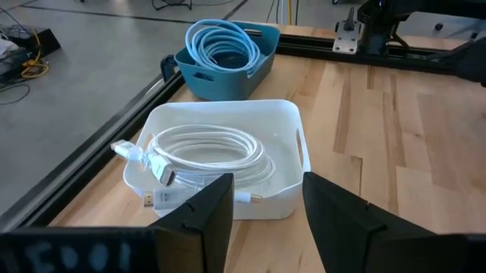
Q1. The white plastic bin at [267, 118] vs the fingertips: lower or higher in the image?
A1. higher

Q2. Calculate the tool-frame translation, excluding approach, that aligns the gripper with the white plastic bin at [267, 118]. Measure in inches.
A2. right 0.8, then down 1.4

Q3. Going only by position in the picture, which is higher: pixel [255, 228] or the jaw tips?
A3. the jaw tips

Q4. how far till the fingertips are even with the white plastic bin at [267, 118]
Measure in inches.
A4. 9.2

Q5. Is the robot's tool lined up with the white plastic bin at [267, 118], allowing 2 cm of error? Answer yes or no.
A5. no

